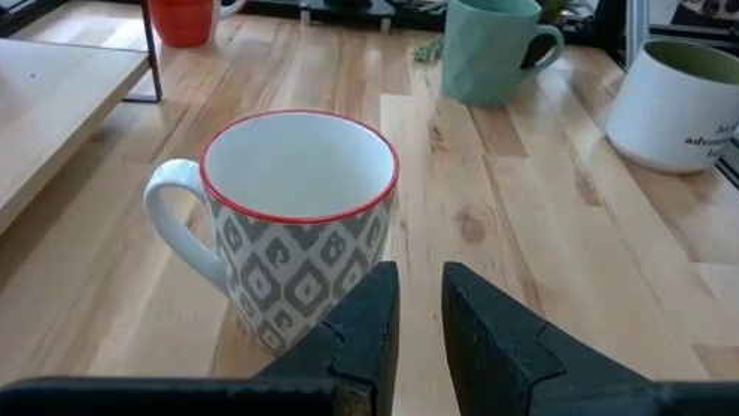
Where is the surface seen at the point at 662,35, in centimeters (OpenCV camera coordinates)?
(42.3, -25.0, 67.8)

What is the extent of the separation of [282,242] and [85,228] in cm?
19.6

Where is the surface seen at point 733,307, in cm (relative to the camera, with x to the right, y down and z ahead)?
(23.3, 6.4, 30.1)

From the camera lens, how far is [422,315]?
27.9 cm

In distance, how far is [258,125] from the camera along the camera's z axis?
0.227 meters

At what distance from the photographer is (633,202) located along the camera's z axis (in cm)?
38.4

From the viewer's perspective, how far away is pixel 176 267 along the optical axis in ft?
0.957

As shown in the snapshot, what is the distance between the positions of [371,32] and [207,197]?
502 millimetres

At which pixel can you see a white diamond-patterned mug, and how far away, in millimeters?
(298, 224), 176 millimeters

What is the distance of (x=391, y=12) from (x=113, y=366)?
1.790 ft

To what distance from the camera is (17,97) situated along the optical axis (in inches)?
13.53

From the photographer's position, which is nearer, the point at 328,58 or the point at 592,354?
the point at 592,354

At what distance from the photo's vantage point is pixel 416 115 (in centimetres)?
46.6

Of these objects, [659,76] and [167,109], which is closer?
[659,76]

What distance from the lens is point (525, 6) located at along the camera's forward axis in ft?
1.536

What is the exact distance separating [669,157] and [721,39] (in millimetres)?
435

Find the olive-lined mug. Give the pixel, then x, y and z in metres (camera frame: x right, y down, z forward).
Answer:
(684, 105), at (0.254, -0.083, 0.379)

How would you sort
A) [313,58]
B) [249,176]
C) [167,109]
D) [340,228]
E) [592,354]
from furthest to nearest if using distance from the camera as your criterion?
[313,58], [167,109], [249,176], [340,228], [592,354]

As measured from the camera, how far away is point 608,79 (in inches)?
22.75
